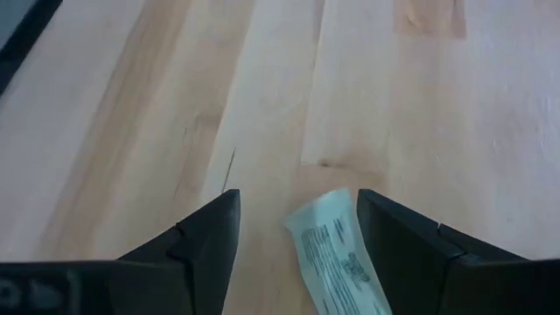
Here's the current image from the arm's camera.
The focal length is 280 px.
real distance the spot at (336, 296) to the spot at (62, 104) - 18.4 centimeters
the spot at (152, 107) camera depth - 16.3 centimeters
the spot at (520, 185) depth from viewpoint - 13.2 centimeters
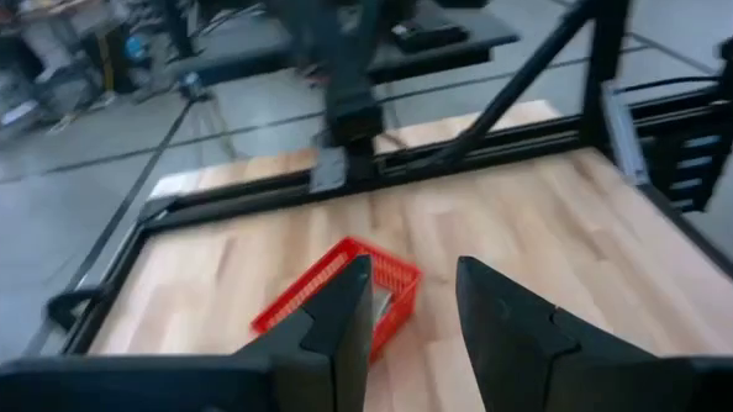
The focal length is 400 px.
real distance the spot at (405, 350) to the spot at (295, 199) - 31.6 centimeters
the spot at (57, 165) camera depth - 316.1 centimeters
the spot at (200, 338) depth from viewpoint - 47.6 centimeters
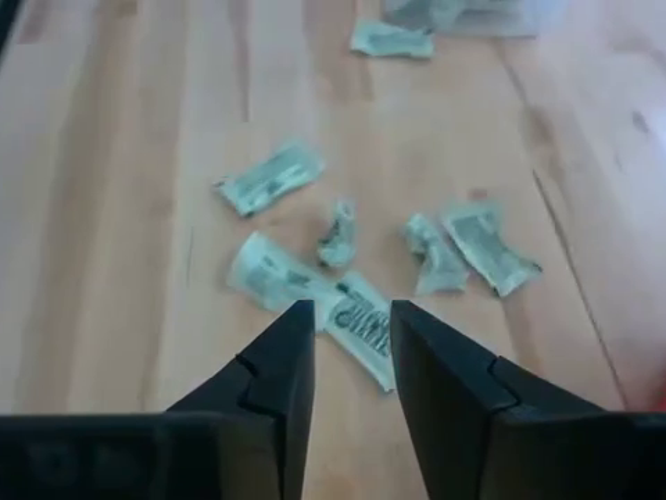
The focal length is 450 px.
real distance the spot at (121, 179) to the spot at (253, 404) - 25.5 centimeters
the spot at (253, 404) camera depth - 6.0 centimeters
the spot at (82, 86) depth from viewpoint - 31.7 centimeters
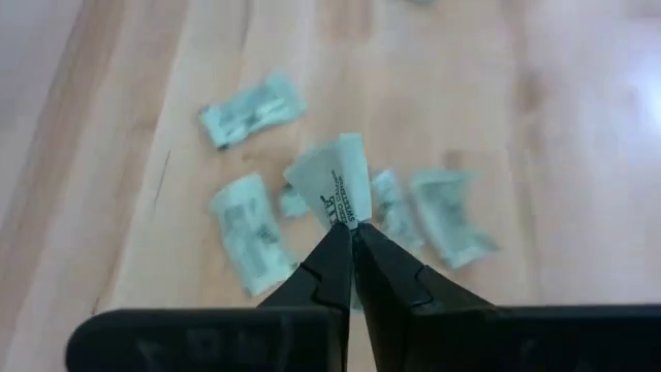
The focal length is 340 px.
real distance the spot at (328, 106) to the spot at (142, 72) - 12.7 centimeters
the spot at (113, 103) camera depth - 21.4 centimeters
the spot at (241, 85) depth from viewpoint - 21.8 centimeters
